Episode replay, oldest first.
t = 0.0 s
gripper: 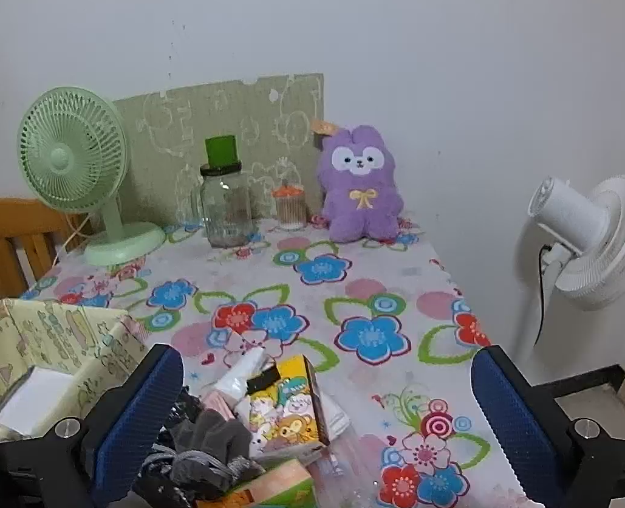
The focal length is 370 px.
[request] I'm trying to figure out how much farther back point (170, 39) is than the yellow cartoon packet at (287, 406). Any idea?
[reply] Point (170, 39) is 378 mm farther back.
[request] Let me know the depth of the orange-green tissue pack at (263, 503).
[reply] It's about 180 mm away.
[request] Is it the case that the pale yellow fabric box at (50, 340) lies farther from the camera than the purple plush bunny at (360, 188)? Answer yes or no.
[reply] no
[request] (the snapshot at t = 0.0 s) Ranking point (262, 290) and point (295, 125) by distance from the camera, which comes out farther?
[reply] point (295, 125)
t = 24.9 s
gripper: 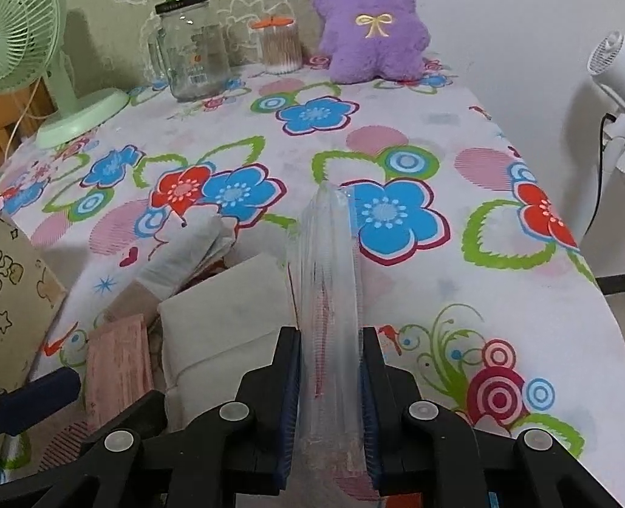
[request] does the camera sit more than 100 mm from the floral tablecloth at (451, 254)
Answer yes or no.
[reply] yes
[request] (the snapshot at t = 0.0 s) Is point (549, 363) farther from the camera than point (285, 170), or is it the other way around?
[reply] I think point (549, 363).
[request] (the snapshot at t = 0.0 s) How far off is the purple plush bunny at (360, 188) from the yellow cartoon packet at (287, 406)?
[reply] Looks like 443 mm.
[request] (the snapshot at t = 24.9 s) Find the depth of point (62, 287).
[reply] 216 mm or so.
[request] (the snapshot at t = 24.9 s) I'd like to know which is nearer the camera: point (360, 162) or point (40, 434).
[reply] Point (40, 434) sits closer.
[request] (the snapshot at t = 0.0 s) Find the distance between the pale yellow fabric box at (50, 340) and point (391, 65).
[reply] I'd say 702 mm.
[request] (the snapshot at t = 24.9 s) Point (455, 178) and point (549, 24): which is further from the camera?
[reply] My answer is point (549, 24).
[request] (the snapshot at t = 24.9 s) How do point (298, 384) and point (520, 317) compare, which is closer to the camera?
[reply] Closer: point (298, 384)
